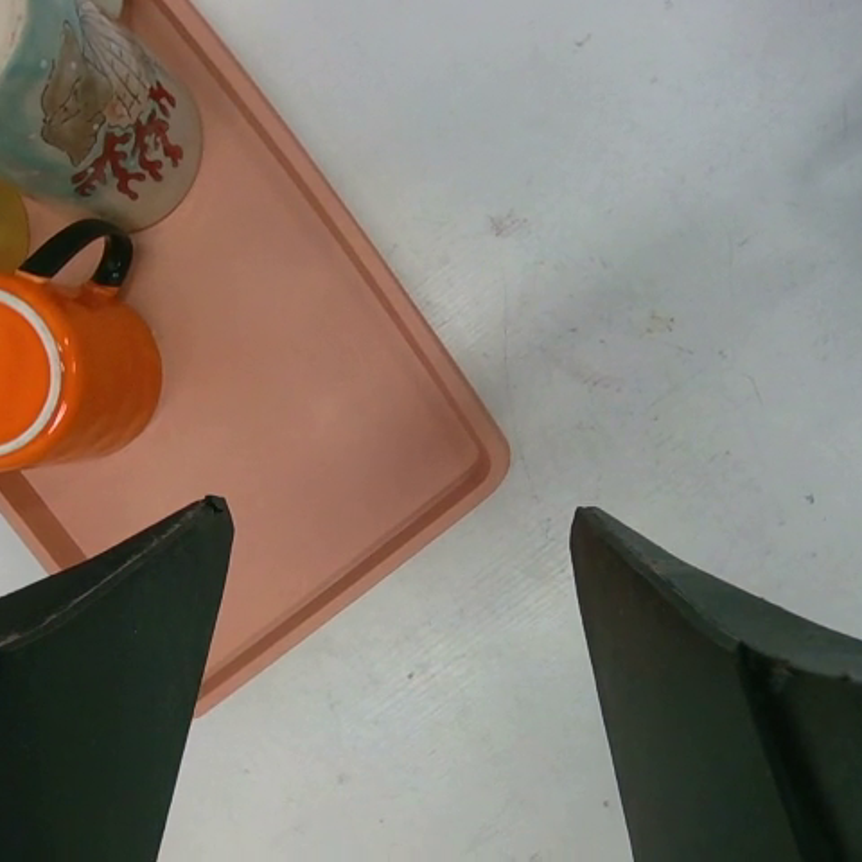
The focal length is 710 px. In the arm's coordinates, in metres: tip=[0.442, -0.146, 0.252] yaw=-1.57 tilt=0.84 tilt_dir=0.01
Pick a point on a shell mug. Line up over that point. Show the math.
Shell mug: at (38, 90)
Spot straight below the gripper: (423, 454)
Offset right in the picture: about -0.130 m
Offset up in the picture: about 0.133 m
Picture right, in the arm's axes = (cos(yaw), sin(yaw)) = (cos(-1.57), sin(-1.57)) = (0.001, -1.000)
Picture up, in the arm's axes = (-sin(yaw), cos(yaw)) = (1.000, 0.001)
Move = offset right * picture right + offset up * picture up = -0.130 * (0.001, -1.000) + 0.133 * (1.000, 0.001) = (0.133, 0.130) m
Target = tip + move = (0.442, -0.146) + (0.133, 0.130) = (0.575, -0.016) m
Length of the move = sqrt(0.133^2 + 0.130^2) = 0.186 m
Lined up before the move (within 0.02 m)? 0.186 >= 0.02, so no
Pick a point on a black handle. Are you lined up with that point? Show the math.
Black handle: at (67, 243)
Spot straight below the gripper: (423, 454)
Offset right in the picture: about -0.153 m
Offset up in the picture: about 0.095 m
Picture right, in the arm's axes = (cos(yaw), sin(yaw)) = (cos(-1.57), sin(-1.57)) = (0.001, -1.000)
Picture up, in the arm's axes = (-sin(yaw), cos(yaw)) = (1.000, 0.001)
Move = offset right * picture right + offset up * picture up = -0.153 * (0.001, -1.000) + 0.095 * (1.000, 0.001) = (0.095, 0.153) m
Target = tip + move = (0.442, -0.146) + (0.095, 0.153) = (0.537, 0.007) m
Length of the move = sqrt(0.095^2 + 0.153^2) = 0.180 m
Lined up (within 0.02 m)? 0.180 >= 0.02, so no
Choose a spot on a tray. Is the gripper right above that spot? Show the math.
Tray: at (318, 408)
Spot straight below the gripper: (423, 454)
Offset right in the picture: about -0.055 m
Offset up in the picture: about 0.024 m
Picture right, in the arm's axes = (cos(yaw), sin(yaw)) = (cos(-1.57), sin(-1.57)) = (0.001, -1.000)
Picture up, in the arm's axes = (-sin(yaw), cos(yaw)) = (1.000, 0.001)
Move = offset right * picture right + offset up * picture up = -0.055 * (0.001, -1.000) + 0.024 * (1.000, 0.001) = (0.024, 0.055) m
Target = tip + move = (0.442, -0.146) + (0.024, 0.055) = (0.466, -0.091) m
Length of the move = sqrt(0.024^2 + 0.055^2) = 0.060 m
Lined up (within 0.02 m)? 0.060 >= 0.02, so no
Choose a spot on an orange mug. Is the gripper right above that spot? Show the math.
Orange mug: at (15, 372)
Spot straight below the gripper: (423, 454)
Offset right in the picture: about -0.164 m
Offset up in the picture: about 0.038 m
Picture right, in the arm's axes = (cos(yaw), sin(yaw)) = (cos(-1.57), sin(-1.57)) = (0.001, -1.000)
Picture up, in the arm's axes = (-sin(yaw), cos(yaw)) = (1.000, 0.001)
Move = offset right * picture right + offset up * picture up = -0.164 * (0.001, -1.000) + 0.038 * (1.000, 0.001) = (0.038, 0.164) m
Target = tip + move = (0.442, -0.146) + (0.038, 0.164) = (0.480, 0.018) m
Length of the move = sqrt(0.038^2 + 0.164^2) = 0.168 m
Lined up (within 0.02 m)? 0.168 >= 0.02, so no
